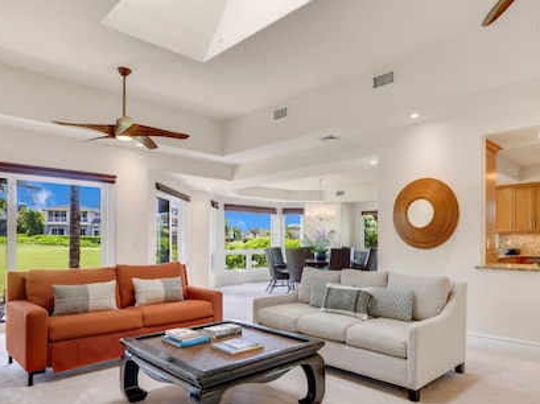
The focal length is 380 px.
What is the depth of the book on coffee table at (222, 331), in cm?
299.4
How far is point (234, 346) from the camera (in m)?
2.598
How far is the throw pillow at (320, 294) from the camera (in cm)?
398.1
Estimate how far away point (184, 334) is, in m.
2.865
